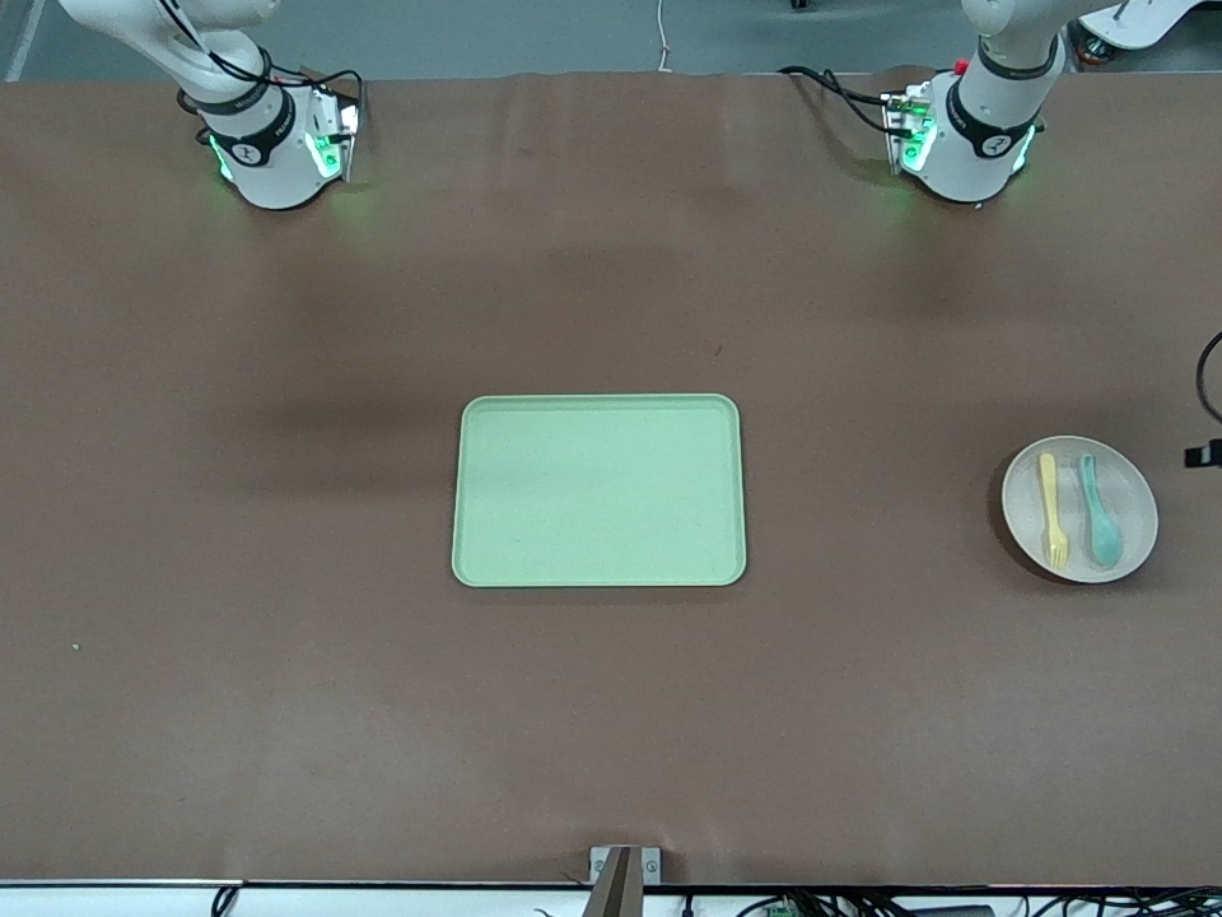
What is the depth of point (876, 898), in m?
0.943
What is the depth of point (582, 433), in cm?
116.2
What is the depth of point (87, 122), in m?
1.370
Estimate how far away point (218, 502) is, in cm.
113.9
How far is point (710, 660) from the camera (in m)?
1.049
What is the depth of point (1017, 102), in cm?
110.7
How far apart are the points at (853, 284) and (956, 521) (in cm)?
37.8
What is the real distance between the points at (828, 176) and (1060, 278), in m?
0.377
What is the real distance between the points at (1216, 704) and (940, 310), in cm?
61.1
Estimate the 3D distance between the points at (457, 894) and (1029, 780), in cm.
68.5
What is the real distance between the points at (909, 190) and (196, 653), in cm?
121.1
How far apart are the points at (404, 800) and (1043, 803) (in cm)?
75.4
